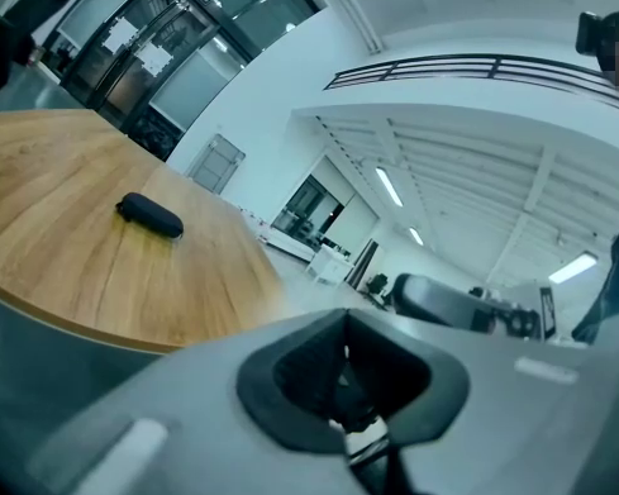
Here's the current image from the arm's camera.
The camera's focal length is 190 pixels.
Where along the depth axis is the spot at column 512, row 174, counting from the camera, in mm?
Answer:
1139 mm.
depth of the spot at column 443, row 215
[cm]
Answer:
289.5 cm.
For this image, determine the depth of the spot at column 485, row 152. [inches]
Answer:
48.3 in.
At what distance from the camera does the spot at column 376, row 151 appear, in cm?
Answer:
280.4 cm.
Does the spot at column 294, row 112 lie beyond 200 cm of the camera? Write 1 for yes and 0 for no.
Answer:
1
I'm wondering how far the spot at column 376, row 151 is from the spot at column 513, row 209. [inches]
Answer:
88.2 in.
